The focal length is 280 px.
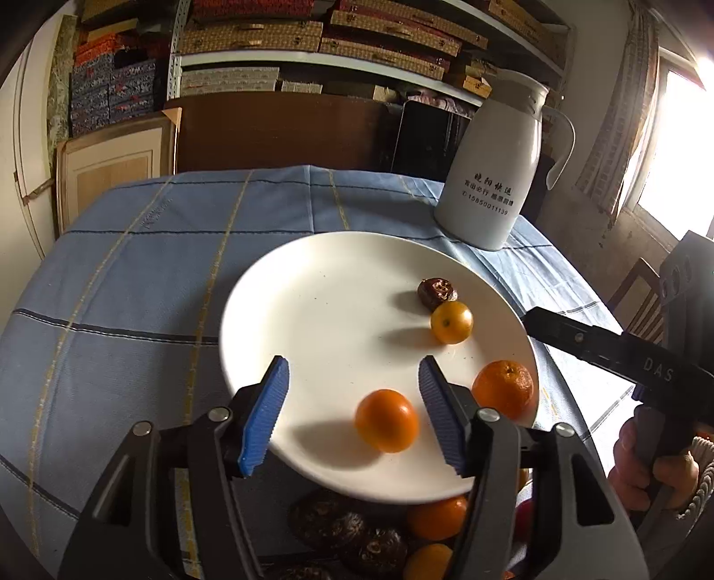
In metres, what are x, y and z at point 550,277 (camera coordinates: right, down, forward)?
(0.346, -0.029, 0.391)

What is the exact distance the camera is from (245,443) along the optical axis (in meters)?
0.064

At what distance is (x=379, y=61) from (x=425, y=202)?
2.612ft

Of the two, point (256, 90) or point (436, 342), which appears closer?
point (436, 342)

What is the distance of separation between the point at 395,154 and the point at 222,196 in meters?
0.854

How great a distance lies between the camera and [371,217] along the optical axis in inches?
15.96

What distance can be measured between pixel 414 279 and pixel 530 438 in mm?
236

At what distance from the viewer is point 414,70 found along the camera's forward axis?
0.834 meters

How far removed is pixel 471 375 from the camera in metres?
0.211

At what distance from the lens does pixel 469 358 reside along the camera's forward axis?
0.225m

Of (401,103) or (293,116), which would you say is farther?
(401,103)

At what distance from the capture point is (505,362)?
17.5 cm

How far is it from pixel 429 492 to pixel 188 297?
246 millimetres

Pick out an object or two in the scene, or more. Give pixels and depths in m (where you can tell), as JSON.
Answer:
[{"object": "small yellow-orange fruit", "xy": [451, 321], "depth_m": 0.211}, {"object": "dimpled mandarin", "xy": [503, 389], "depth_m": 0.159}, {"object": "tall white thermos jug", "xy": [491, 174], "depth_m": 0.339}, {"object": "white plate", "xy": [338, 285], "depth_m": 0.265}, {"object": "dark brown fruit", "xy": [437, 292], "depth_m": 0.251}, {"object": "wooden chair", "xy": [651, 274]}]

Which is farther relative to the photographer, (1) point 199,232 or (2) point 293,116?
(2) point 293,116

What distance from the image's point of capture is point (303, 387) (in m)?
0.181

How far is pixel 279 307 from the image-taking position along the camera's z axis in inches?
8.76

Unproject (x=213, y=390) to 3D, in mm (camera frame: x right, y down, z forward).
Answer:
(-99, 69, 169)
